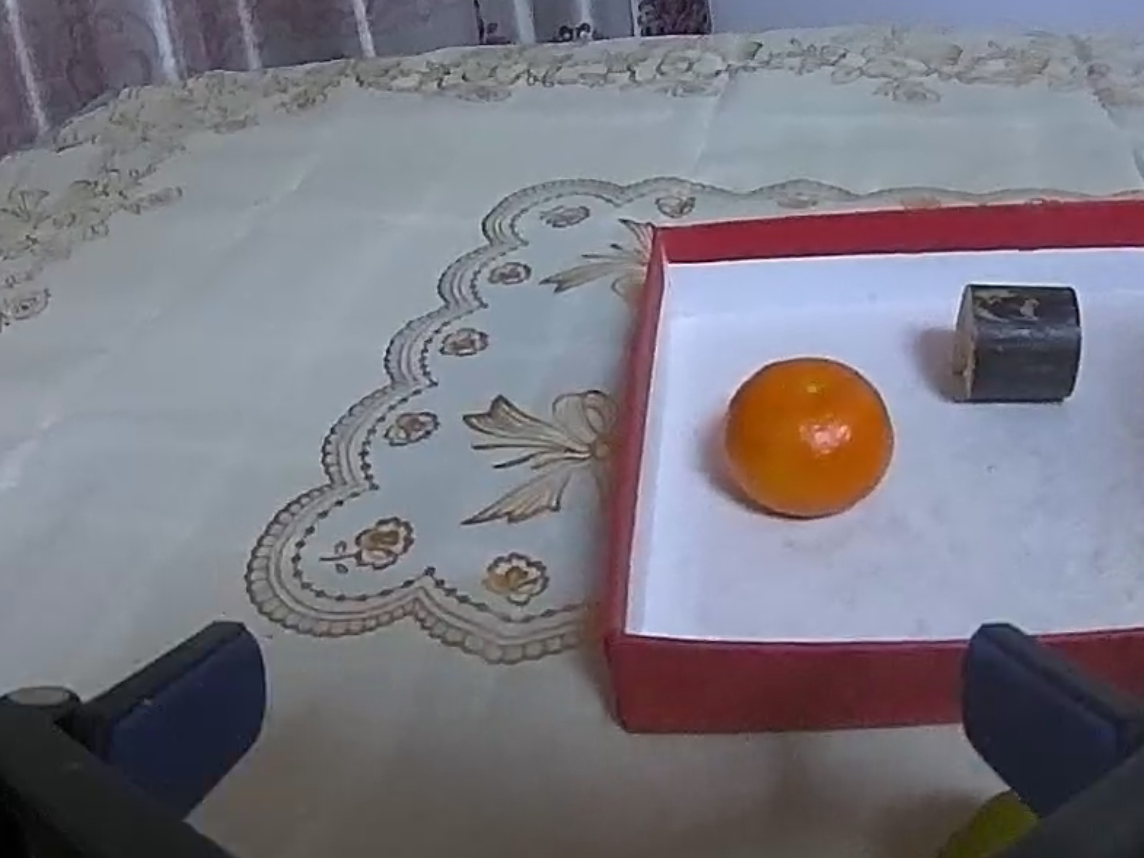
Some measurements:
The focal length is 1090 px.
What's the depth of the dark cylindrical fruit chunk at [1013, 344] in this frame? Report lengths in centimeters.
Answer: Roughly 29.3 cm.
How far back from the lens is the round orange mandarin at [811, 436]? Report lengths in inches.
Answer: Roughly 10.6 in.
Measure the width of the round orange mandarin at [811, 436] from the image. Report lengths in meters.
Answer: Roughly 0.044 m.
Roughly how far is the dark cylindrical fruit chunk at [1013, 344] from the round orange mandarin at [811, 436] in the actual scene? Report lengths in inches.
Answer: Roughly 2.8 in.
